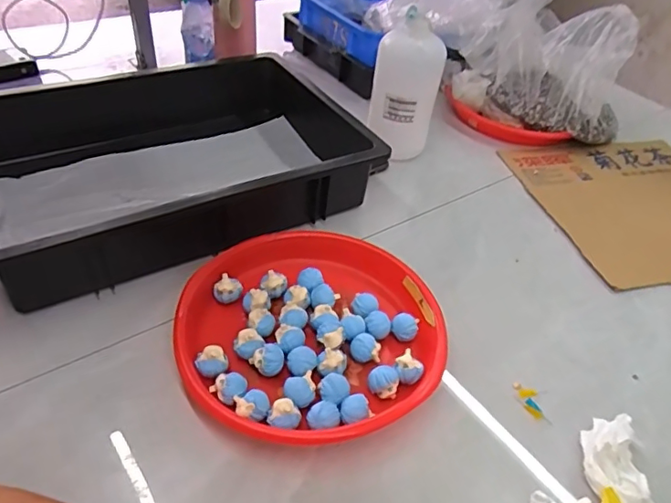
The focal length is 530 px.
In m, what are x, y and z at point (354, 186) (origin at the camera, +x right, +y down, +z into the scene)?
(0.024, -0.080, 0.661)

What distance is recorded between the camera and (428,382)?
46.9cm

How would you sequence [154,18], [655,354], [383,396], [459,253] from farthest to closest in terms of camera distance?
[154,18] > [459,253] > [655,354] > [383,396]

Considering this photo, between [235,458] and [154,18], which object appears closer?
[235,458]

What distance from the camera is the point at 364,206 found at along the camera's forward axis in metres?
0.70

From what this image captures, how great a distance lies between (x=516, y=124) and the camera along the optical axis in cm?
86.5

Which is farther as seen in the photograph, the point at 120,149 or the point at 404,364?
the point at 120,149

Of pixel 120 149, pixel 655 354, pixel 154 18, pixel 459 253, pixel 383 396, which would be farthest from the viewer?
pixel 154 18

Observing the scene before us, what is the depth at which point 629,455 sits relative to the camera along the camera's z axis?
0.45 m

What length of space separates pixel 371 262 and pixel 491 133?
16.46 inches

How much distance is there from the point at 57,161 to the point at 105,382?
1.194 ft

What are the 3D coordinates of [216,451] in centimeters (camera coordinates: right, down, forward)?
(-9.7, 16.3, 43.9)

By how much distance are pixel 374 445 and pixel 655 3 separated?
209.1 cm

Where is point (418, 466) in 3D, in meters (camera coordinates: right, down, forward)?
(0.069, 0.179, 0.446)

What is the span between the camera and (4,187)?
643mm

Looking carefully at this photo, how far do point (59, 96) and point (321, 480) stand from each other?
1.853 feet

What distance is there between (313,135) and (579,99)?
42.7cm

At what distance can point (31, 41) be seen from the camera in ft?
3.32

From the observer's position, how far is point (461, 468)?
17.59 inches

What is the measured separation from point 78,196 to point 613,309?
639 millimetres

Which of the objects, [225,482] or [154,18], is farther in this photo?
[154,18]

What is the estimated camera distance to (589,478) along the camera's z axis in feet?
1.44

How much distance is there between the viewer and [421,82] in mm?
710
